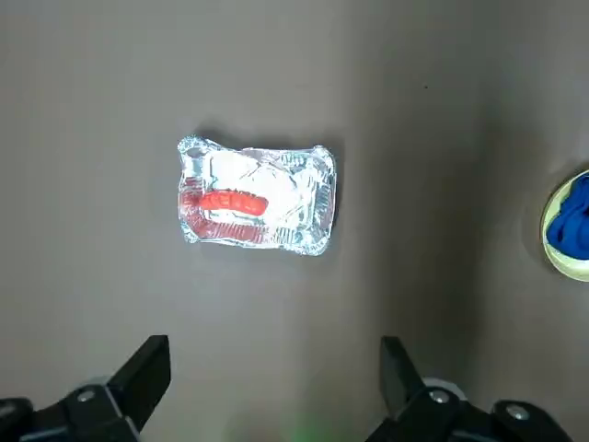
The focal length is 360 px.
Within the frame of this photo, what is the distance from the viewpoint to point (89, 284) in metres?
0.595

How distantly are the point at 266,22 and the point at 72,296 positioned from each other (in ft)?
1.770

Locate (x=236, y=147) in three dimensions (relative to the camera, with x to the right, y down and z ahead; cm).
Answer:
(-9.0, -11.9, 54.3)

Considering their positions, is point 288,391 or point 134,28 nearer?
point 134,28

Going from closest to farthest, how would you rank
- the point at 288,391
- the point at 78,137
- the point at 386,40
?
1. the point at 386,40
2. the point at 78,137
3. the point at 288,391

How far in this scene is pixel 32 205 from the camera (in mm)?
567

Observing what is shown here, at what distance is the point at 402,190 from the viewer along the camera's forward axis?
1.812 ft

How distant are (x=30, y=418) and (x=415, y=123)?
54.2 centimetres

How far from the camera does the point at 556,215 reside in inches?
21.26

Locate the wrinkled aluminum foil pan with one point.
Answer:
(308, 207)

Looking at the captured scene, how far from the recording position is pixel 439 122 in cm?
52.9

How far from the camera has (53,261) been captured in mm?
587

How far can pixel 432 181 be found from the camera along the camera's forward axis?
549mm

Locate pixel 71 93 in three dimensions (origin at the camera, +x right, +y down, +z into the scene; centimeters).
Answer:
(-33.6, -19.8, 52.9)

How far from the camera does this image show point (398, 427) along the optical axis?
7.7cm

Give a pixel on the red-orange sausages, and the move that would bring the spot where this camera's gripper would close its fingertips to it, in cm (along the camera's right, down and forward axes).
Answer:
(234, 203), offset (-8.5, -8.6, 38.6)

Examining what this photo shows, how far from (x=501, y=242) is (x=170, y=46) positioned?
587 mm

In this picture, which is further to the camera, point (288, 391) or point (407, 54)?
point (288, 391)

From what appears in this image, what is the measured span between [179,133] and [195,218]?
0.133 m
